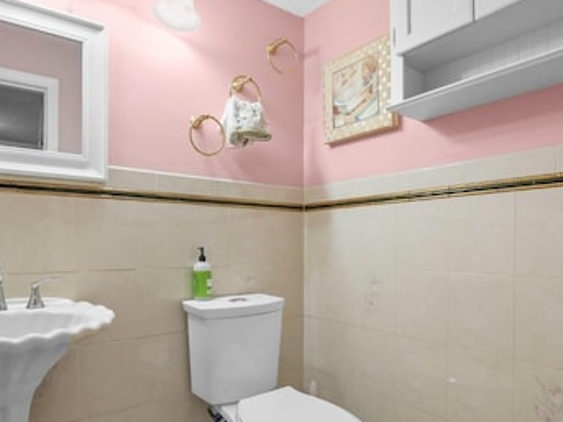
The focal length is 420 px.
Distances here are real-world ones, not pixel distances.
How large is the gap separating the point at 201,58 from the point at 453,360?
4.74 ft

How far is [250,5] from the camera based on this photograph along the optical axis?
6.14ft

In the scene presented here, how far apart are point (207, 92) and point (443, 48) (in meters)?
0.86

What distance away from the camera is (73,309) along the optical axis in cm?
114

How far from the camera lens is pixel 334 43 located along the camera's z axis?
1913mm

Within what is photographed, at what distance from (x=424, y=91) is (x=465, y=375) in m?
0.97

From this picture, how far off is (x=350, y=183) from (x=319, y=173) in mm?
204

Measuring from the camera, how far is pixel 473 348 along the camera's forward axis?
1.36 m

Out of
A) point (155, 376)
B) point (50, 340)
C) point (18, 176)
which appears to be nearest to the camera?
point (50, 340)

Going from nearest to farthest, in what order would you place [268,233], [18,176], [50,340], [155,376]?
[50,340] → [18,176] → [155,376] → [268,233]

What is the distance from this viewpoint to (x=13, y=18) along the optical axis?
4.18ft

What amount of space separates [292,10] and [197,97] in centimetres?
68

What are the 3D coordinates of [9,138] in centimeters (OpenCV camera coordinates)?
(-84, -22, 123)

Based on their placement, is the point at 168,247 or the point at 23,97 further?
the point at 168,247

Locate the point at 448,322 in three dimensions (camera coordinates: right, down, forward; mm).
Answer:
(549, 377, 1427)

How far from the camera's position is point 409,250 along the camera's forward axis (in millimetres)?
1555

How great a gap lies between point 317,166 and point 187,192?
0.65m

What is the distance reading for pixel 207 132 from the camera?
1.70 m

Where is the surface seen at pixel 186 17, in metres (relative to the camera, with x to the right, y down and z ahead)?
(-0.36, -0.71, 1.57)

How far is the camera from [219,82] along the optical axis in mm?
1754

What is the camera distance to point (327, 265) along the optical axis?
1.86m

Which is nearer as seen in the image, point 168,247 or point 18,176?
point 18,176

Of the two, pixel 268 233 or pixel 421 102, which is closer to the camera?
pixel 421 102
